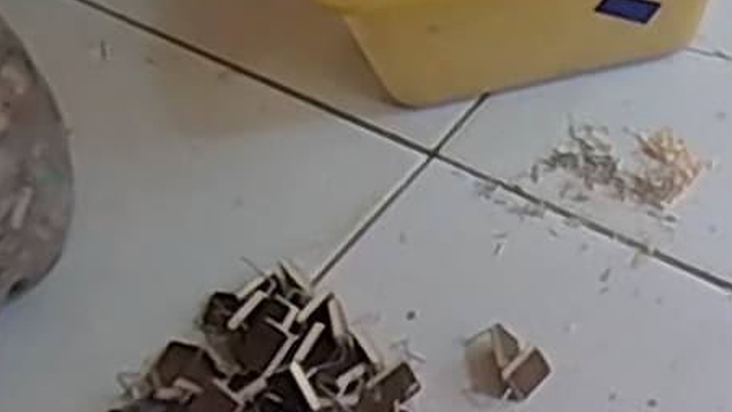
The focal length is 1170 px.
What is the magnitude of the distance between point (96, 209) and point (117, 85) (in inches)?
4.27

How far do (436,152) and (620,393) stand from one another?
19.9 centimetres

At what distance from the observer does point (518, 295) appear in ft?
2.047

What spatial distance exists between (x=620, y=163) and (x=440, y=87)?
0.122 m

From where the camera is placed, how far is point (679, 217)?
2.090ft

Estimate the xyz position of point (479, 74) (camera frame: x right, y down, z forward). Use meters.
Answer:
(0.068, -0.080, 0.702)

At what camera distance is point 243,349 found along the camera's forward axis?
614 mm

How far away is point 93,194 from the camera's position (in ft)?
2.397

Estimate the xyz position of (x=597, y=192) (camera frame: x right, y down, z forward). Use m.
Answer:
(0.133, -0.007, 0.658)

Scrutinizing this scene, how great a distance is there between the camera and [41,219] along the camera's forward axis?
2.105ft

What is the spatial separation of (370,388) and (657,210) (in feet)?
0.626

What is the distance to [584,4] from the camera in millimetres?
659

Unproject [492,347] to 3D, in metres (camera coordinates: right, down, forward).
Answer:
(0.065, 0.072, 0.597)

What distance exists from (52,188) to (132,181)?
0.303 feet

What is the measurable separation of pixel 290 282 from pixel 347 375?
0.067 metres

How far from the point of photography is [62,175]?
65.3cm

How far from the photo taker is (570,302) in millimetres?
616

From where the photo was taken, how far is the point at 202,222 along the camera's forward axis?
704 mm
